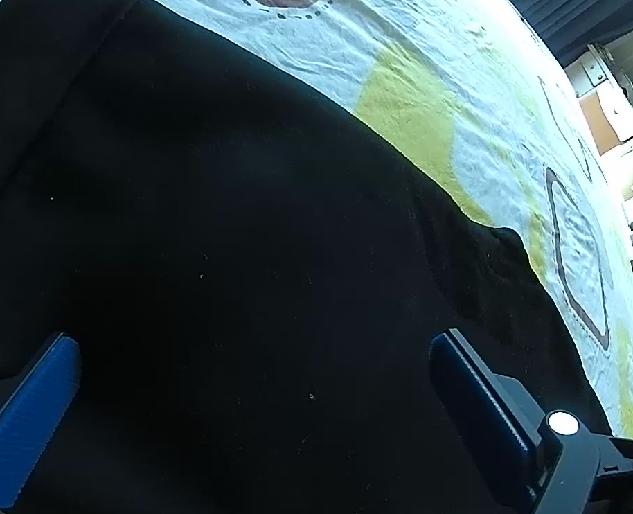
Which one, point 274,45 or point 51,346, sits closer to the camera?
point 51,346

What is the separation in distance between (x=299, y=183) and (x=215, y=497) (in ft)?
0.343

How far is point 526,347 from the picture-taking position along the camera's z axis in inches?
9.59

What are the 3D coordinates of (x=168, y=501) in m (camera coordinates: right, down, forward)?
(-0.036, 0.066, 0.095)

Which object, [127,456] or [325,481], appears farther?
[325,481]

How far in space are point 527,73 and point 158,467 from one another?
866mm

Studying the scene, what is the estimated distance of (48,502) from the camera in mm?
75

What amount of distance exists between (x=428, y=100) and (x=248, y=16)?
6.17 inches

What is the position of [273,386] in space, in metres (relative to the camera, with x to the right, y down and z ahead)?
(-0.012, 0.039, 0.122)

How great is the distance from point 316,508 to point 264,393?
0.045 m

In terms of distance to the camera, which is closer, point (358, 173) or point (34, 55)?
point (34, 55)

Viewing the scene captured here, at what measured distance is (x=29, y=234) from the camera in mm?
89

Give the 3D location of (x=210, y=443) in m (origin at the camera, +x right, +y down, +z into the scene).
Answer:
(-0.027, 0.052, 0.107)

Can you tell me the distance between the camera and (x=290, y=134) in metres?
0.147

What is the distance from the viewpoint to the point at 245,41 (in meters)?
0.188

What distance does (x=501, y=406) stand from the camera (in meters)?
0.076

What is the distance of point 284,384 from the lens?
0.124 metres

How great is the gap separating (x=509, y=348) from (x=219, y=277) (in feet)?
0.615

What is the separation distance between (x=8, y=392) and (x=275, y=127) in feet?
0.385

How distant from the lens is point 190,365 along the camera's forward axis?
109 millimetres

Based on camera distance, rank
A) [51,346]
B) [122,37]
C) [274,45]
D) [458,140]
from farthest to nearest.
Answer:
1. [458,140]
2. [274,45]
3. [122,37]
4. [51,346]

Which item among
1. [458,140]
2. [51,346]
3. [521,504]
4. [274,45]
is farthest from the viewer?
[458,140]

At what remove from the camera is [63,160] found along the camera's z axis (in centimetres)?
9.8
